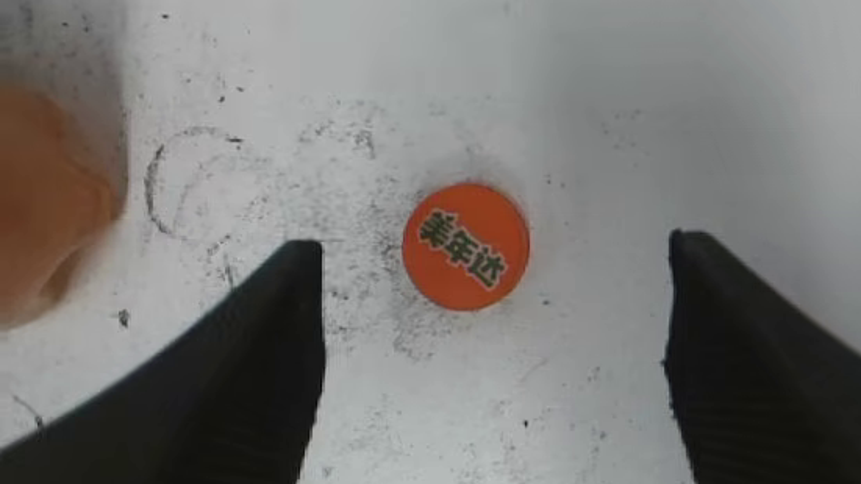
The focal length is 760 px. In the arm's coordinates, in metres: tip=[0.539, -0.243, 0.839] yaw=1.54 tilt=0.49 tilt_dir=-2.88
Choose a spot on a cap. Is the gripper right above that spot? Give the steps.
Cap: pixel (466, 245)
Spot straight below the gripper: (528, 258)
Offset right in the image ≈ -0.013 m
Offset up in the image ≈ 0.003 m
Image right, in the arm's axes = (cos(yaw), sin(yaw)) = (cos(1.54), sin(1.54)) = (0.031, 1.000)
Image up, in the arm's axes = (-sin(yaw), cos(yaw)) = (-1.000, 0.031)
Move = offset right × image right + offset up × image up = -0.013 × (0.031, 1.000) + 0.003 × (-1.000, 0.031) = (-0.003, -0.013) m
New position = tip + move = (0.539, -0.243) + (-0.003, -0.013) = (0.536, -0.256) m
Length of the move = √((-0.003)² + (-0.013)²) = 0.013 m
Lined up (within 0.02 m)? 0.013 < 0.02, so yes
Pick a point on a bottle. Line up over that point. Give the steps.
Bottle: pixel (47, 205)
Spot straight below the gripper: (528, 258)
Offset right in the image ≈ -0.103 m
Offset up in the image ≈ 0.013 m
Image right, in the arm's axes = (cos(yaw), sin(yaw)) = (cos(1.54), sin(1.54)) = (0.031, 1.000)
Image up, in the arm's axes = (-sin(yaw), cos(yaw)) = (-1.000, 0.031)
Move = offset right × image right + offset up × image up = -0.103 × (0.031, 1.000) + 0.013 × (-1.000, 0.031) = (-0.016, -0.103) m
New position = tip + move = (0.539, -0.243) + (-0.016, -0.103) = (0.523, -0.346) m
Length of the move = √((-0.016)² + (-0.103)²) = 0.104 m
Lined up before moving (within 0.02 m)? 0.104 ≥ 0.02, so no
